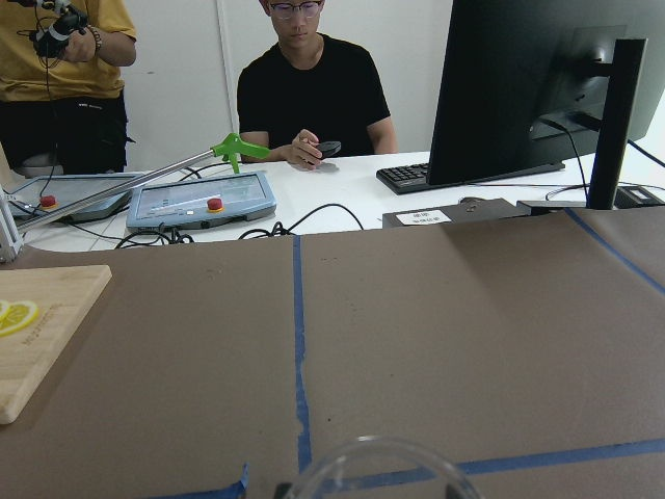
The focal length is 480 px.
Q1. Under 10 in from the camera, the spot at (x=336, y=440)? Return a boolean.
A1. false

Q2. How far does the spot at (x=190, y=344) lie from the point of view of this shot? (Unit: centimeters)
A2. 47.6

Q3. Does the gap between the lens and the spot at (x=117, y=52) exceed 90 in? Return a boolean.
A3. false

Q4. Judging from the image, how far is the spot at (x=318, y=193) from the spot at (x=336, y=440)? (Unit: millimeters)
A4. 791

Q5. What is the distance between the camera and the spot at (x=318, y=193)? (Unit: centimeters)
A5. 110.8

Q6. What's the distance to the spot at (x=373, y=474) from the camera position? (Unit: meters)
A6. 0.339

